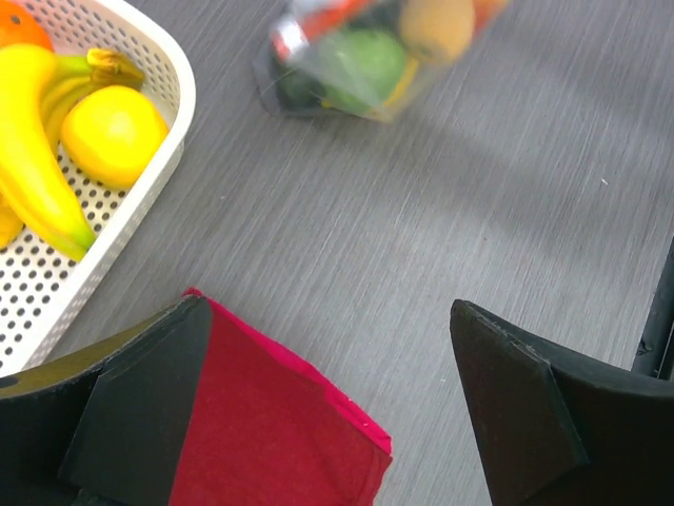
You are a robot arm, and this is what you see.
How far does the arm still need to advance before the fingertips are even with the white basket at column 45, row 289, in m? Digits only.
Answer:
0.119
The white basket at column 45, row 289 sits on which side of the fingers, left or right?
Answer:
left
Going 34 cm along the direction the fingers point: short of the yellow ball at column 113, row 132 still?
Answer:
nope
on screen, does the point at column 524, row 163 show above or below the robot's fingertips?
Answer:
above
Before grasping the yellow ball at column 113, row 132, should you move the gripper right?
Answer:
nope
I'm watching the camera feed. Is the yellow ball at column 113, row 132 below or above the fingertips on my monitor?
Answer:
above
